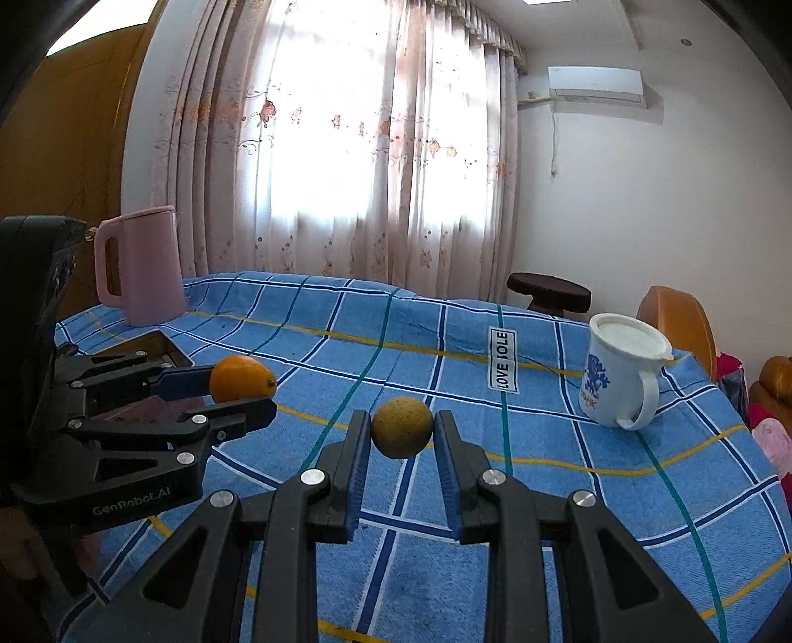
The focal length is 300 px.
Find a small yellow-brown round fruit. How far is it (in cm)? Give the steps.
Position in the image: (401, 427)
Edges: (402, 396), (402, 459)
Size in pixels = 459 − 396 = 63 px
True size ≈ 2.6 cm
Depth = focal length × true size / size in pixels = 300 × 2.6 / 63 = 12.4 cm
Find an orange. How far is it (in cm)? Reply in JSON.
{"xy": [242, 377], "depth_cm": 14.4}
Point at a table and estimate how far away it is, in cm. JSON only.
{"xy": [544, 429], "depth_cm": 25.6}
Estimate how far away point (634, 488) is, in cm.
17.2
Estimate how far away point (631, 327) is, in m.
0.262
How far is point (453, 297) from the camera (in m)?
2.122
